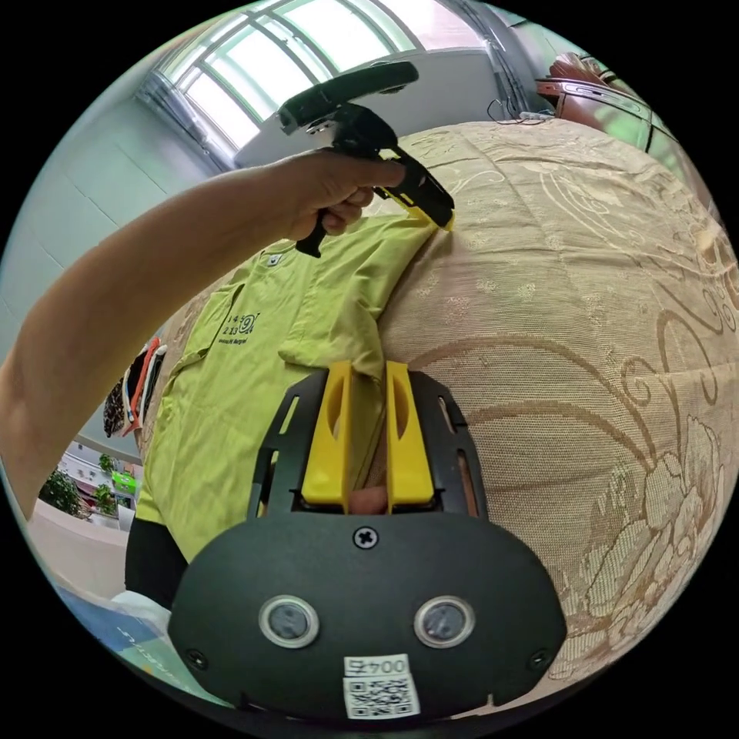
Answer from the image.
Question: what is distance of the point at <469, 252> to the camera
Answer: 21.2 centimeters

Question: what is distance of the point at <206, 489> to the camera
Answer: 22.5 centimeters

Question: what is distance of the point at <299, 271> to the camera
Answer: 35.4 centimeters

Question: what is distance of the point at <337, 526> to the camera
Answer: 4.7 centimeters

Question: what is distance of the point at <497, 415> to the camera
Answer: 13.8 centimeters

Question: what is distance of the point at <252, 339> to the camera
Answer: 32.8 centimeters

